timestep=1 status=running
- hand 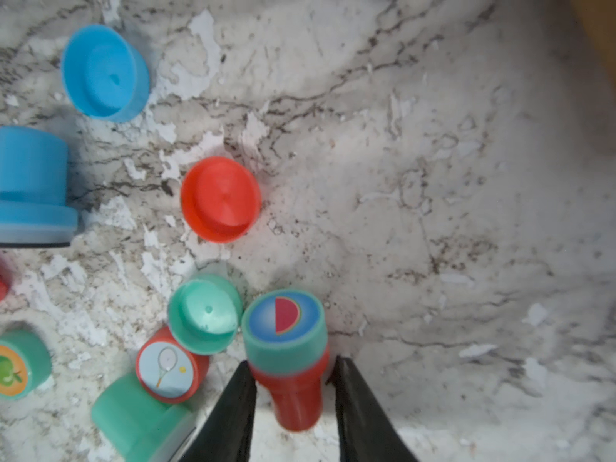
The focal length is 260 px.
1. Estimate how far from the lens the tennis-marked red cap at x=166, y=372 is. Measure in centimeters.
9.5 centimeters
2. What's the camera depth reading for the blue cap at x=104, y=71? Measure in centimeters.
8.4 centimeters
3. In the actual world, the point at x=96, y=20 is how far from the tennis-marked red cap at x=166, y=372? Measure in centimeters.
12.0 centimeters
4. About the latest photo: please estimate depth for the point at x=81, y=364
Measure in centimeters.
10.5 centimeters
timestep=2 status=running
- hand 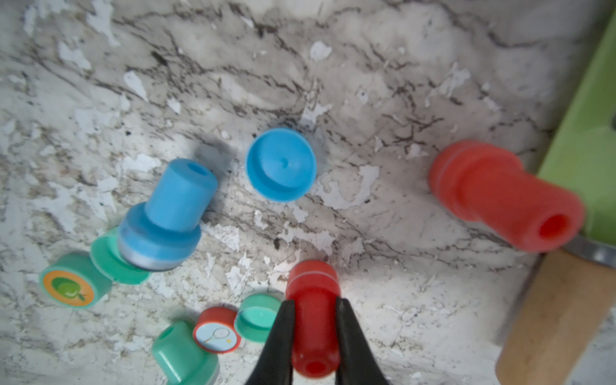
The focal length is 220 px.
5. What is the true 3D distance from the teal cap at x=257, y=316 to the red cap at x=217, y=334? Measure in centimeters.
2.3 centimeters
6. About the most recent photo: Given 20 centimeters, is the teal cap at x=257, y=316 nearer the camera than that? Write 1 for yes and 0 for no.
1
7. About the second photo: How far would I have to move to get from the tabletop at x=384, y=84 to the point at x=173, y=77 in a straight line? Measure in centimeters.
7.5 centimeters
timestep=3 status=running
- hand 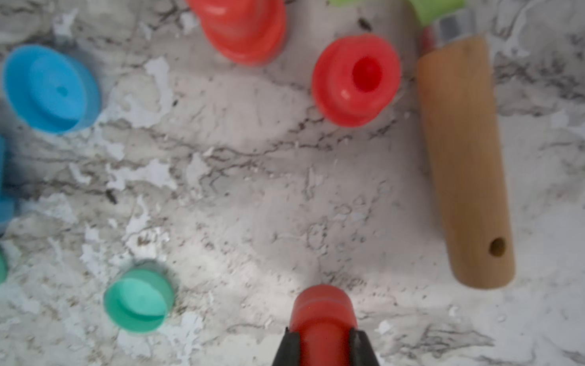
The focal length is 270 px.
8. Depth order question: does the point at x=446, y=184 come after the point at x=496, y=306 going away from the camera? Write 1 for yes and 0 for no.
0
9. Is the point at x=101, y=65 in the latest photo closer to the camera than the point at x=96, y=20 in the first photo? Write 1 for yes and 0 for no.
0
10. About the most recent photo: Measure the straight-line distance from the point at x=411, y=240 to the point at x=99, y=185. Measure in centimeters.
13.3 centimeters
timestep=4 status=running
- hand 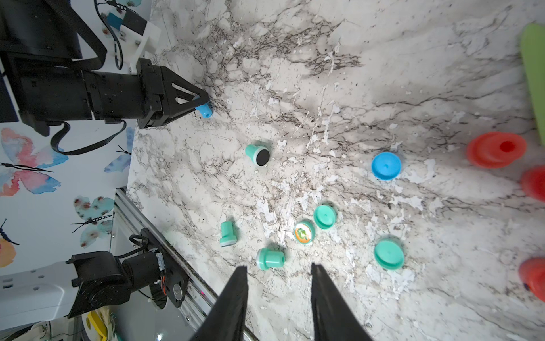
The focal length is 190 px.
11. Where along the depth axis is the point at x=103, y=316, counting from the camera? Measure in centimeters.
56.8 centimeters
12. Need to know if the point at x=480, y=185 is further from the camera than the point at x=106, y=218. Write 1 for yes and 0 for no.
0
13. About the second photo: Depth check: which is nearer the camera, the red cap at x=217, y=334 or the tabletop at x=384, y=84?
The tabletop
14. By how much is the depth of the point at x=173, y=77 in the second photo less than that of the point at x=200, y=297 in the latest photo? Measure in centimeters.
28.6 centimeters
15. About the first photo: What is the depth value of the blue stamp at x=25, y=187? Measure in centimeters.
7.5 centimeters
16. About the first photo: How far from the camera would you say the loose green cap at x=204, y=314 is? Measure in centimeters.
9.5 centimeters
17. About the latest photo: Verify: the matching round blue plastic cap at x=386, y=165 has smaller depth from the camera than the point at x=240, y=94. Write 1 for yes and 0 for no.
1
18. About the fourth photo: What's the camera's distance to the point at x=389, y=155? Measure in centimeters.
19.0 centimeters
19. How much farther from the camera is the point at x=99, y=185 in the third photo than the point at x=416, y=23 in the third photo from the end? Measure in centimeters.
4.5 centimeters
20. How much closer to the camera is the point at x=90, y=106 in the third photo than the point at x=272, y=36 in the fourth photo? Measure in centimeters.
17.2 centimeters
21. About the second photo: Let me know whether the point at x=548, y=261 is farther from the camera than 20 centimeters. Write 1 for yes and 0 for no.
0
